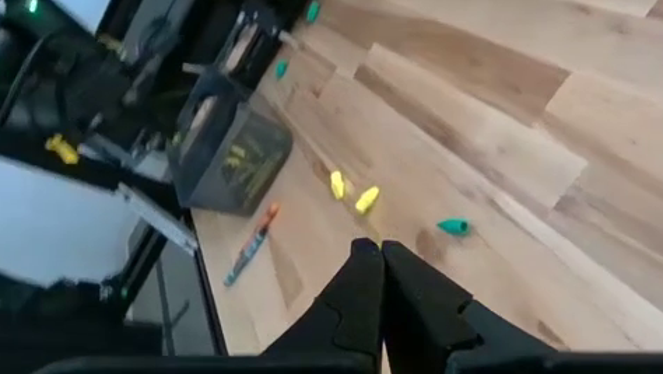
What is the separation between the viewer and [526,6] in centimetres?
33.6

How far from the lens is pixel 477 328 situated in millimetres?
64

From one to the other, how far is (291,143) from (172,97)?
219 millimetres

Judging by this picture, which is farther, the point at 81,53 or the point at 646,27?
the point at 81,53

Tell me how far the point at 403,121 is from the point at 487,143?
97 mm

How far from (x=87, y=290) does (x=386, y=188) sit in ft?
2.07

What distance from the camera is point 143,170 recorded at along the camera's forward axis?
2.318 feet

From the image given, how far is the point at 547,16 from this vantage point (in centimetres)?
31.8

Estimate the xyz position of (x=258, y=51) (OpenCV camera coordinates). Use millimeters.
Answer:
(-109, -202, 675)

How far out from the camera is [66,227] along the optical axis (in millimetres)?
3193

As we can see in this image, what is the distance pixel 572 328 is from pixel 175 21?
3.277 ft

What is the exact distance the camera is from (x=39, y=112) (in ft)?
1.56

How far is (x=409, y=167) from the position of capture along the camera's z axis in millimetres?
377

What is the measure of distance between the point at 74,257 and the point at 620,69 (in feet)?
11.82

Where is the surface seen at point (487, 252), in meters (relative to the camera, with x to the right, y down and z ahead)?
(0.102, 0.043, 0.294)

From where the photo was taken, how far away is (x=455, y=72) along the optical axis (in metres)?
0.37

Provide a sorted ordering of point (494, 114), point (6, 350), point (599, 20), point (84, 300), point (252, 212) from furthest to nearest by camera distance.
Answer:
point (6, 350), point (84, 300), point (252, 212), point (494, 114), point (599, 20)

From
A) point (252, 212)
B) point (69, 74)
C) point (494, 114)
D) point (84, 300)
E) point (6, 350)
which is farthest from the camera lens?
point (6, 350)

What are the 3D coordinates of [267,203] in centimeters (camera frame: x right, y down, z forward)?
(-7.5, 2.0, 54.5)

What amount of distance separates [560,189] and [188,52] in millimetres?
952

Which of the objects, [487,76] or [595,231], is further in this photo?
[487,76]

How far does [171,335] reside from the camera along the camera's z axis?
2.66 metres
